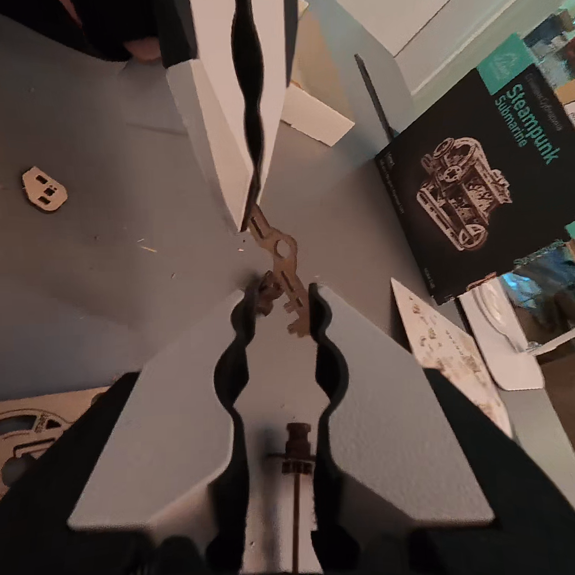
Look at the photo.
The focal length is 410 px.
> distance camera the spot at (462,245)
~40.9 centimetres
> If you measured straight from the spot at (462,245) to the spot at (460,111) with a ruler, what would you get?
~13.6 centimetres
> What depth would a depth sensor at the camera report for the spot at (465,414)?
~8.0 centimetres
